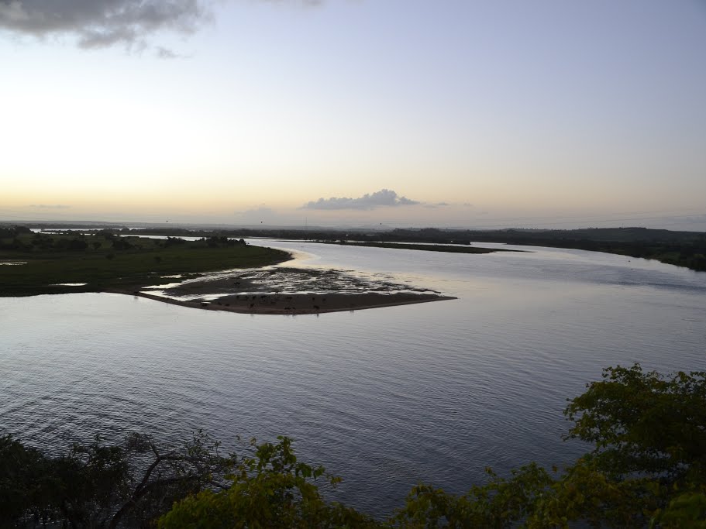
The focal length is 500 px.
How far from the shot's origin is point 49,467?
14.8 meters

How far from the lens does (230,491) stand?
346 inches

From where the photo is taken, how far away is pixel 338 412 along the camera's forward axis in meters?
26.5

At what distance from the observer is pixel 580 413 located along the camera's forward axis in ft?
82.0

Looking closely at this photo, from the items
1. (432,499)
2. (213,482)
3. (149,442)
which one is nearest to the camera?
(432,499)

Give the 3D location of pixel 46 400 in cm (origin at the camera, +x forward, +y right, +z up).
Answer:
(2673, -1633, -723)

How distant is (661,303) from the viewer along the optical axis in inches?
2521

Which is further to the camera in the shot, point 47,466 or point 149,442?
point 149,442

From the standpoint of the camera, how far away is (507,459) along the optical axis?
69.9ft

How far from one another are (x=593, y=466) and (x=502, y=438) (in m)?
11.7

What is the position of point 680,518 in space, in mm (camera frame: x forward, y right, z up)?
(6482, 4278, -3329)

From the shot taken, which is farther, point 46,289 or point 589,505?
point 46,289

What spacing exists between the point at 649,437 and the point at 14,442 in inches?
737

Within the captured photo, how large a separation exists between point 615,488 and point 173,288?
68974 millimetres

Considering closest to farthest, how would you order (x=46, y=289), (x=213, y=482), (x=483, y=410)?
(x=213, y=482) < (x=483, y=410) < (x=46, y=289)

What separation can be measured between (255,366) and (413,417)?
13412 millimetres

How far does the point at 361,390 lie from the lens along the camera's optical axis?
29757mm

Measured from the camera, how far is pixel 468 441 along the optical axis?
2303 cm

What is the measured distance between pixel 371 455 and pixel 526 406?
10.3 metres

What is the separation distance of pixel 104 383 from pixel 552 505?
28198mm

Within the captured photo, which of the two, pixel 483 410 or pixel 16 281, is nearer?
pixel 483 410

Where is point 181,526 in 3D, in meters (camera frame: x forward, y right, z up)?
(8.40, -2.87, -4.40)

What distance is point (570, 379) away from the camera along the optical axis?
1245 inches
